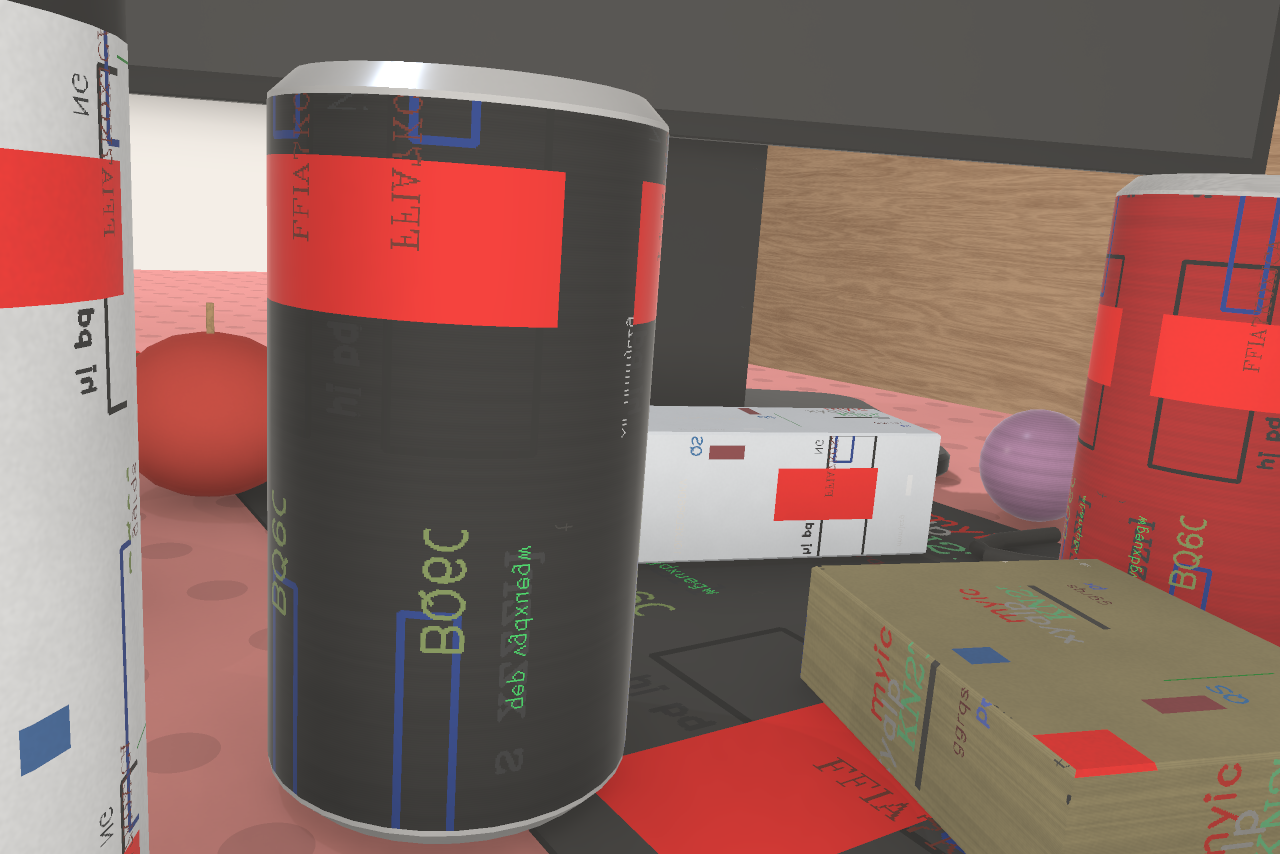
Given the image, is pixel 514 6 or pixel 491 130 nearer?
pixel 491 130

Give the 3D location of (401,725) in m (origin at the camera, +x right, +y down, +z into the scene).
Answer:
(-0.037, 0.047, 0.160)

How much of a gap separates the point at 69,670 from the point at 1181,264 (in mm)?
235

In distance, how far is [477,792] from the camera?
16.4 centimetres

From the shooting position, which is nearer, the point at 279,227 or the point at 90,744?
the point at 90,744

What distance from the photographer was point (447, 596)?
6.15 inches

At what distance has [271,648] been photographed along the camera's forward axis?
17.5 cm

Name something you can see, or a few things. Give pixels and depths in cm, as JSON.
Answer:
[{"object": "can", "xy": [455, 439], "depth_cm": 15.1}, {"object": "monitor", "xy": [788, 93], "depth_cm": 48.9}]

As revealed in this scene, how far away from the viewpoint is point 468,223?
14.5cm

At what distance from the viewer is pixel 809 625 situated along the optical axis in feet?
0.773

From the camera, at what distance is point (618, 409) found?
0.543 feet

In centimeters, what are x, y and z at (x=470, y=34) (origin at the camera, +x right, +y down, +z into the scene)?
(-7.7, -17.9, 47.0)

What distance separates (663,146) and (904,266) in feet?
13.191

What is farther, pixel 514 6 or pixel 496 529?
pixel 514 6

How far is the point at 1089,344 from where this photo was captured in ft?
10.621

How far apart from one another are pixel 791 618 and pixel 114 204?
21.1 centimetres

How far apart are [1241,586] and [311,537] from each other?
208 mm

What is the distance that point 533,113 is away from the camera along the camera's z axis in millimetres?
145
